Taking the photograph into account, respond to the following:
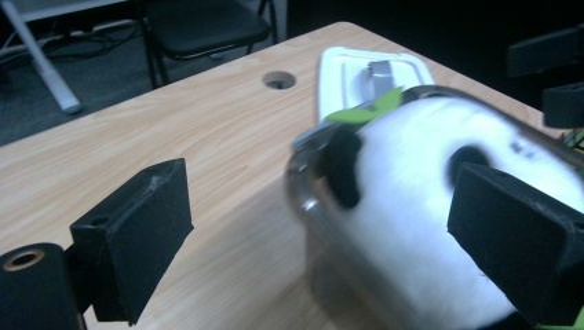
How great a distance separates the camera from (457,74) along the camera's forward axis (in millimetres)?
482

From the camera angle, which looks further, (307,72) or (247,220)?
(307,72)

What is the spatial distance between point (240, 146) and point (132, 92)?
1298 millimetres

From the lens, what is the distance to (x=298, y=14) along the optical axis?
129.9cm

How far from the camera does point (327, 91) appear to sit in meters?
0.415

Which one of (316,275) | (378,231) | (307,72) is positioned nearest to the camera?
(378,231)

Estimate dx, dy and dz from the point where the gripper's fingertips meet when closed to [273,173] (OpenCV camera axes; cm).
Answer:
(-3.0, 0.2, 20.7)

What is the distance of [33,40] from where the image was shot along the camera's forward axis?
4.356 feet

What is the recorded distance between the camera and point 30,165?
1.013 ft

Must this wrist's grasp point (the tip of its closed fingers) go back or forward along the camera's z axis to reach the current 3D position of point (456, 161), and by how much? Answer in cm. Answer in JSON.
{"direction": "forward", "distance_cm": 4.5}

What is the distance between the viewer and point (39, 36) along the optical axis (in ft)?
5.197

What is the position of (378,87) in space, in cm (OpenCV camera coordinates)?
(10.8, -9.9, 37.7)

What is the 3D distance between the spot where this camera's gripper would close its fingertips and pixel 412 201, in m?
0.064

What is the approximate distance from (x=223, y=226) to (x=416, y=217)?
0.596 feet

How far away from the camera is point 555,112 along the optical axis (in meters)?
0.160

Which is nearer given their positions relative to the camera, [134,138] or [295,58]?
[134,138]

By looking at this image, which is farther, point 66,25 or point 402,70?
point 66,25

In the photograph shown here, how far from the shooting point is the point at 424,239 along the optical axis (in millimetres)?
141

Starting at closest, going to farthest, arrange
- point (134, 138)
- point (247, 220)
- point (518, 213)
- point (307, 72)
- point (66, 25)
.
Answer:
point (518, 213)
point (247, 220)
point (134, 138)
point (307, 72)
point (66, 25)

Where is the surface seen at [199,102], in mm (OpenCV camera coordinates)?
(-123, -83, 396)

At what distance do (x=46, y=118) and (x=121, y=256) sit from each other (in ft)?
5.130

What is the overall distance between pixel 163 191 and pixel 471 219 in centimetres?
8.4

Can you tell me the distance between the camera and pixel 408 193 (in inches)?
6.01

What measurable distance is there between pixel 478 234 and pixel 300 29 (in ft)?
4.570

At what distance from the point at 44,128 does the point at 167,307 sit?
1.367 meters

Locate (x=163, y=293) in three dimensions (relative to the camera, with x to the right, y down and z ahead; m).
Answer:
(-0.101, 0.101, 0.233)

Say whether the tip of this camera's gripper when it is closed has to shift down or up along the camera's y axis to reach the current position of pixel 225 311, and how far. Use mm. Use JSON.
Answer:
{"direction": "down", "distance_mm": 104}
